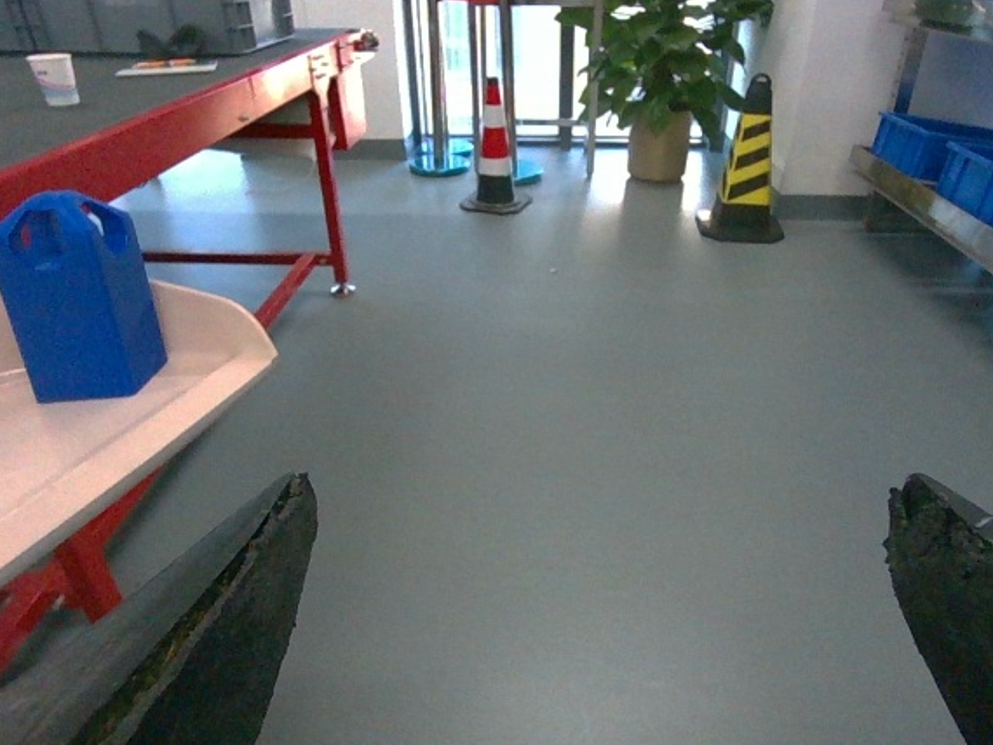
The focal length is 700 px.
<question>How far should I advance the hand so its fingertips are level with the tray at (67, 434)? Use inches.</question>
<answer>5.7 in.</answer>
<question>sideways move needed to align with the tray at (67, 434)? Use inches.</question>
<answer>Left by 8.0 in.</answer>
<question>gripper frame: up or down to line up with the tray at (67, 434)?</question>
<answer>Down.</answer>
